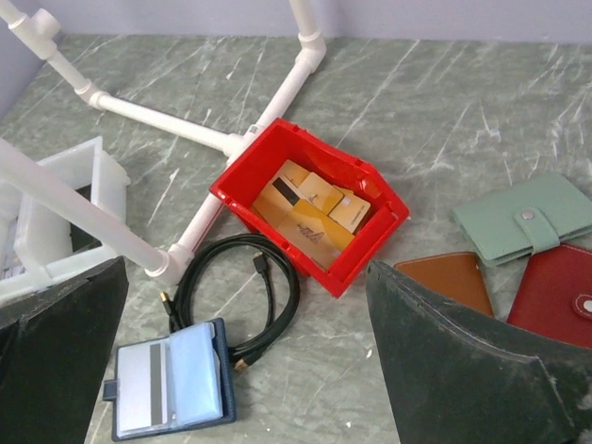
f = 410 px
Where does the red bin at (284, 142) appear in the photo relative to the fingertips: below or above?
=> Above
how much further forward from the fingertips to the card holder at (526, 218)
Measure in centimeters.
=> About 16.3 cm
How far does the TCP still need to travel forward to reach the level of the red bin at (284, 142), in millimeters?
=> About 306 mm
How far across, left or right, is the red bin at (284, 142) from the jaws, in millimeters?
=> Right: 34 mm
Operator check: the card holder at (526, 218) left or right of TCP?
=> Right
